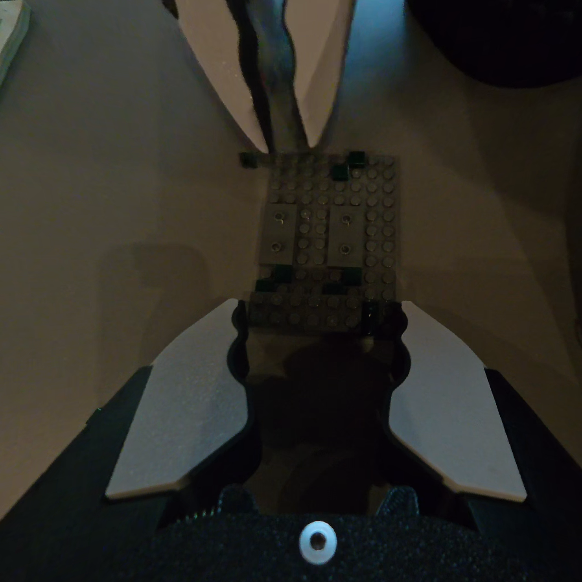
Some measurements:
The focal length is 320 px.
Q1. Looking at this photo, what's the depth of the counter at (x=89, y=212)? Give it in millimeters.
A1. 183 mm, roughly.

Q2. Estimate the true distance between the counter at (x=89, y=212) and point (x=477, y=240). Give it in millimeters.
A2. About 198 mm.

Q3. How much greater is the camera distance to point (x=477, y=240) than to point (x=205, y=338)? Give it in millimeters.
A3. Around 47 mm deeper.

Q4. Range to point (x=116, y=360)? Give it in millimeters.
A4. It's roughly 152 mm from the lens.

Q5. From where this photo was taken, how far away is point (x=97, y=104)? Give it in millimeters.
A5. About 210 mm.

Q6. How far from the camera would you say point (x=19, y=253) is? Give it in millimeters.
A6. About 179 mm.

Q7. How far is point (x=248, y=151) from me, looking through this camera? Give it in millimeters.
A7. About 185 mm.

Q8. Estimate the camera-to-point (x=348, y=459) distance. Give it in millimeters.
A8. I'd say 122 mm.

